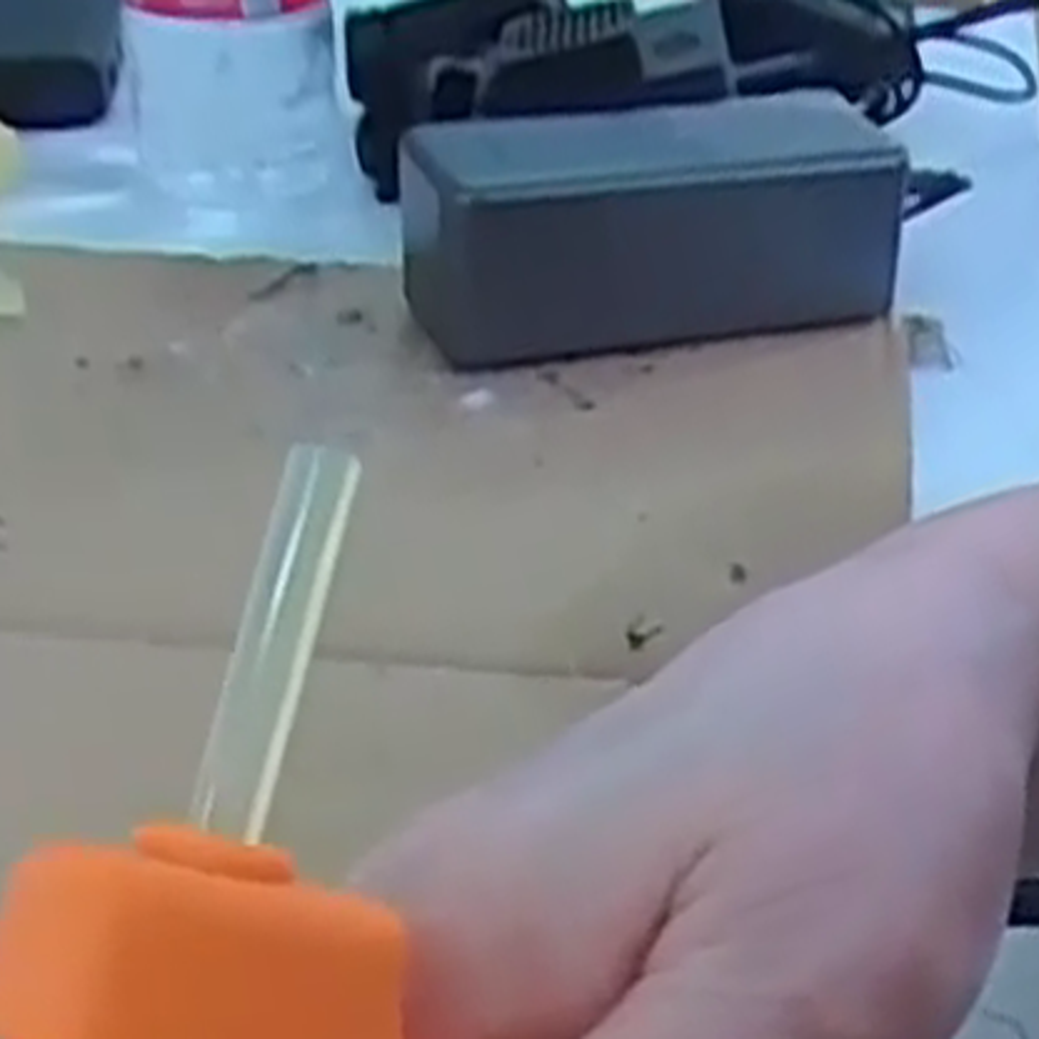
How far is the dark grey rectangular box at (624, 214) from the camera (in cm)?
51.0
